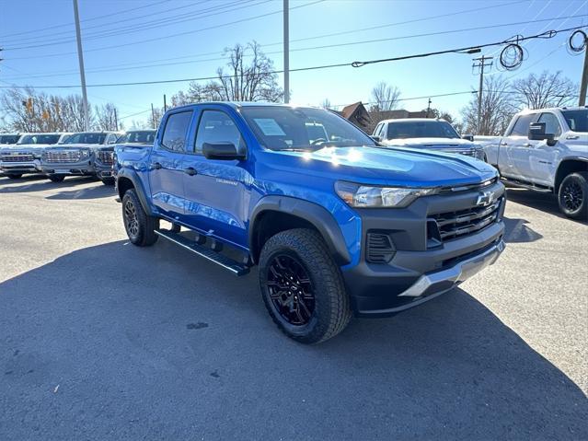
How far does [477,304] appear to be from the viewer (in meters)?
3.64

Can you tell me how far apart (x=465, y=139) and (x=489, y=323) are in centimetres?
713

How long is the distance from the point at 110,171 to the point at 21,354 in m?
10.5

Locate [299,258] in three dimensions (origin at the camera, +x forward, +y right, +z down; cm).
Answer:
(279, 4, 27)

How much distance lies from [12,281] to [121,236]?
2.12 m

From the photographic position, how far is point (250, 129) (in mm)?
3408

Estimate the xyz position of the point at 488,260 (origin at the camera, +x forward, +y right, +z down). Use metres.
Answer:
(2.91, 1.47, 0.30)

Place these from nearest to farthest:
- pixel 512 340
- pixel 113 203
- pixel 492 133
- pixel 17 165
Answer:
pixel 512 340
pixel 113 203
pixel 17 165
pixel 492 133

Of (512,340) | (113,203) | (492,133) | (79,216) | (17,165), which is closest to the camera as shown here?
(512,340)

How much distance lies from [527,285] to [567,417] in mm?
2104

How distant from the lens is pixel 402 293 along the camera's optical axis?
247 cm

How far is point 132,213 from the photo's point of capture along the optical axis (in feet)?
18.7

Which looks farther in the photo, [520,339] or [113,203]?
[113,203]

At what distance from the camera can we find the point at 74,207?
30.0ft

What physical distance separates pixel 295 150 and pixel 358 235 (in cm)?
119

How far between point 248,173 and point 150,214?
2.58m

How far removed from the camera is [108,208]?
898 cm

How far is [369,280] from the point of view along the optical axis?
243 centimetres

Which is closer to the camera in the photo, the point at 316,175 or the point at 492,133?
the point at 316,175

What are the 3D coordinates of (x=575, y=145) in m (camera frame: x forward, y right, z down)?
(6.84, 5.01, -1.33)

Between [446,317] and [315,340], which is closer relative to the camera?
[315,340]

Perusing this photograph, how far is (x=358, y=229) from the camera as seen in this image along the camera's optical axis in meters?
2.44

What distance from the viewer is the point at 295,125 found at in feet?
12.4
